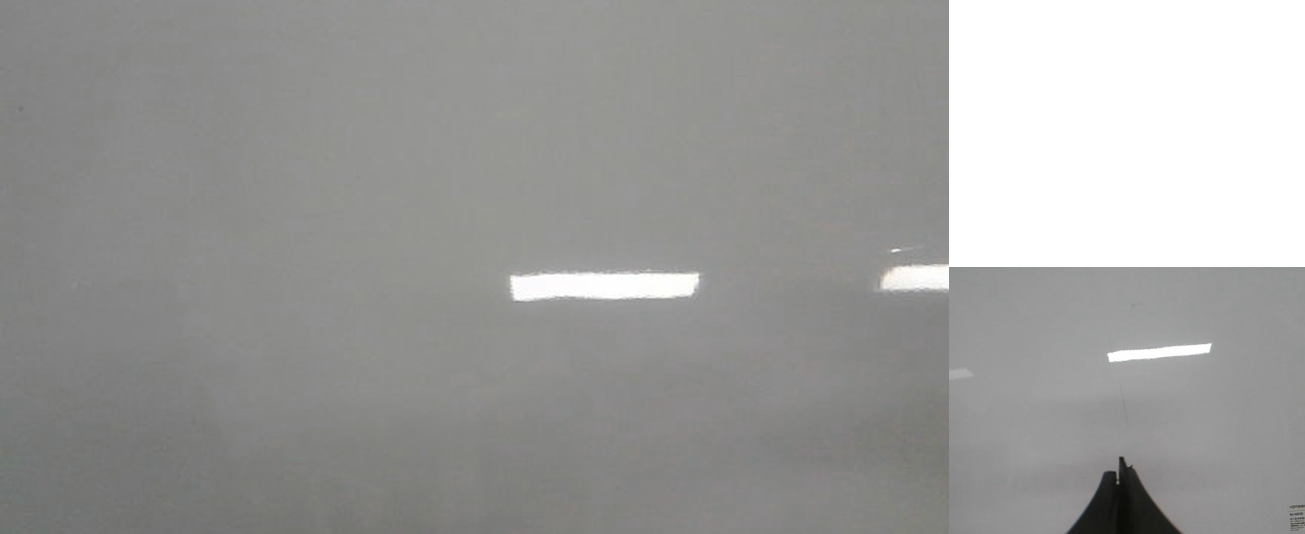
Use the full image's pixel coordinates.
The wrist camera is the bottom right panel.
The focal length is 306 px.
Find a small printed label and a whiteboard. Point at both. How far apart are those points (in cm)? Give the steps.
Small printed label: pixel (1301, 517), depth ≈ 30.7 cm
Whiteboard: pixel (1012, 455), depth ≈ 31.7 cm
Difference across the image ≈ 29.7 cm
Depth difference = 31.7 - 30.7 = 1.0 cm
Straight-line distance = sqrt(difference across the image^2 + depth difference^2) = sqrt(29.7^2 + 1.0^2) = 29.7 cm
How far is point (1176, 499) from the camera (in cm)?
31.1
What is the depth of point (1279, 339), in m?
0.30
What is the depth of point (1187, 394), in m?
0.30
